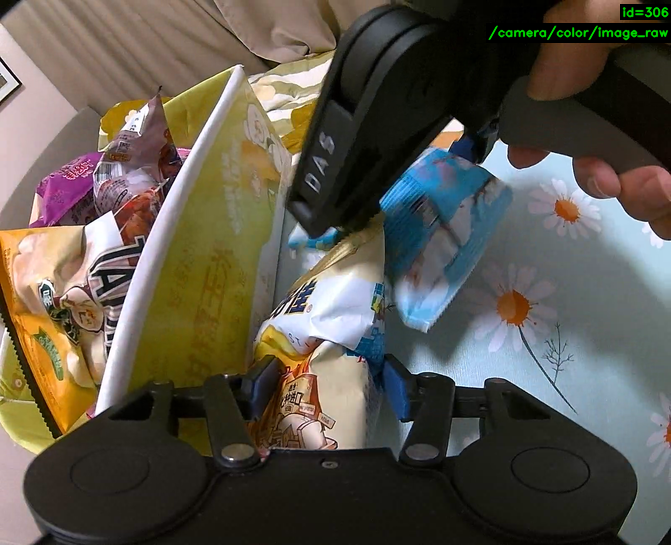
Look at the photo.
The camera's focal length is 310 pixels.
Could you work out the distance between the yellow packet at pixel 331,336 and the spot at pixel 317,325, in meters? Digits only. 0.007
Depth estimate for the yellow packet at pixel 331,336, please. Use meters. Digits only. 0.121
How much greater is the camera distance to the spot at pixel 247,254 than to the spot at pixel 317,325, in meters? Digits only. 0.060
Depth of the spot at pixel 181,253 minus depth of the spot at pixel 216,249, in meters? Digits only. -0.028
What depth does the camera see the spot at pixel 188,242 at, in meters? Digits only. 0.127
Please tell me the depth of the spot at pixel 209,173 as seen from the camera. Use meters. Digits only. 0.144
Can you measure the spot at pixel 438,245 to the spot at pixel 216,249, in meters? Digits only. 0.106
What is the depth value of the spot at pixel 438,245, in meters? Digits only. 0.126
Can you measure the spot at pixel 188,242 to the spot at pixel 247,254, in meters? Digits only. 0.058
